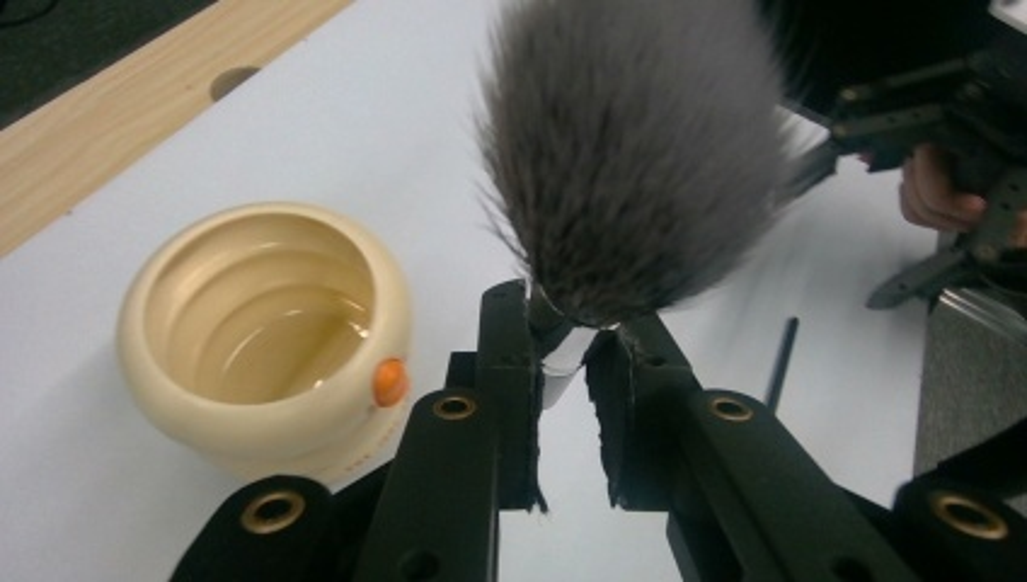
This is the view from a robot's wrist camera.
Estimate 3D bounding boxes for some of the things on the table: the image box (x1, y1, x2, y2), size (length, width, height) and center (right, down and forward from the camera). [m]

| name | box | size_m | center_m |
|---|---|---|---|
| cream ceramic bowl | [119, 204, 412, 483] | [0.096, 0.093, 0.100] | [-0.095, 0.031, 0.227] |

